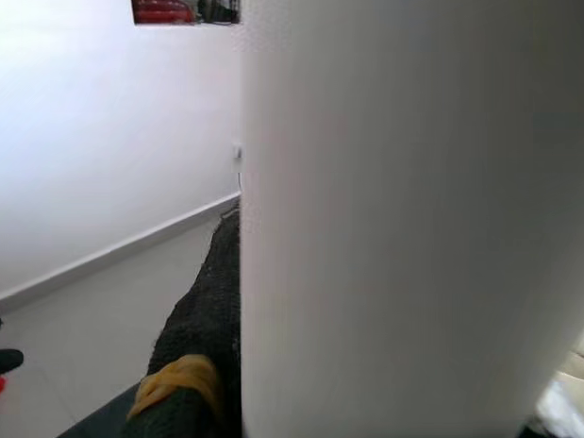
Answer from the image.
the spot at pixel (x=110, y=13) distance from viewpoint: 99.4 cm
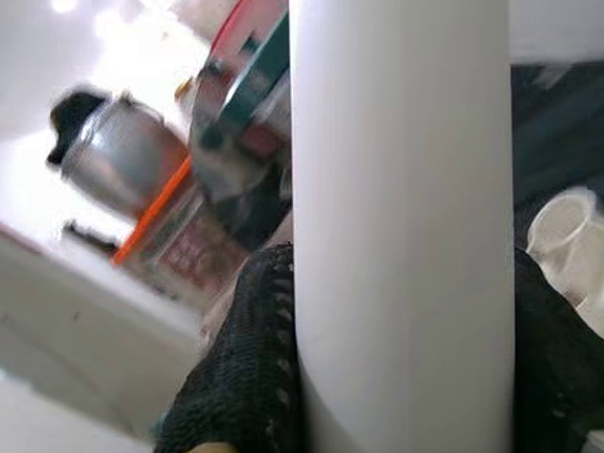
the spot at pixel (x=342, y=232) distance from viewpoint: 6.2 cm
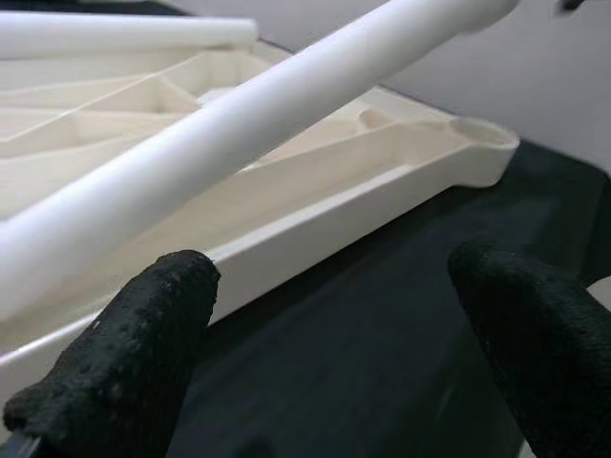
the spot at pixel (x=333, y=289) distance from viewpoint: 20.0 cm
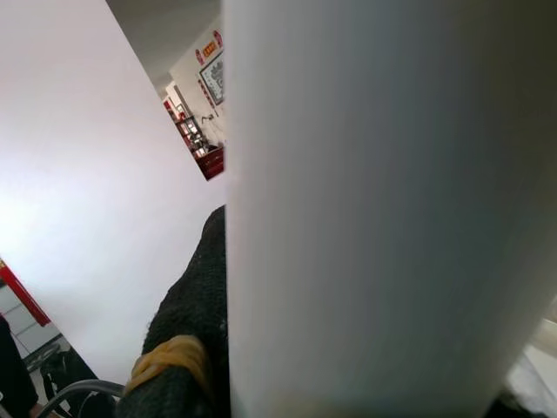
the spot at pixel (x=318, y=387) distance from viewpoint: 6.7 cm
